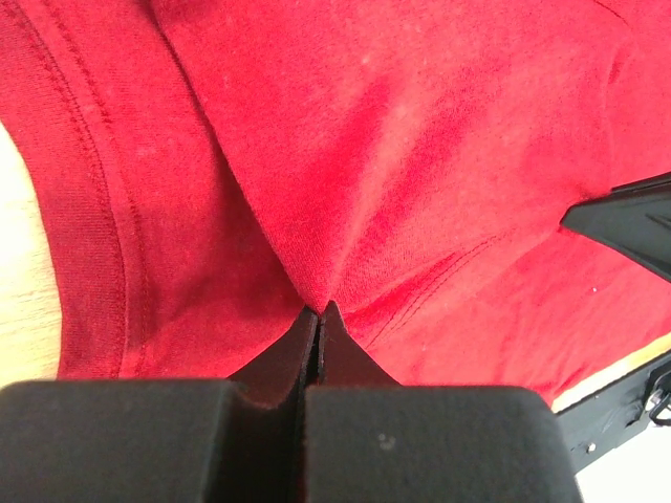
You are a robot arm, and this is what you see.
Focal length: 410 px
camera distance difference the spot at (569, 123) vs the spot at (391, 154) (inches) ... 1.4
the spot at (596, 57) distance from viewpoint (inches) ... 7.2
straight-line distance the spot at (125, 109) to the spot at (103, 200) (inches) ... 1.1
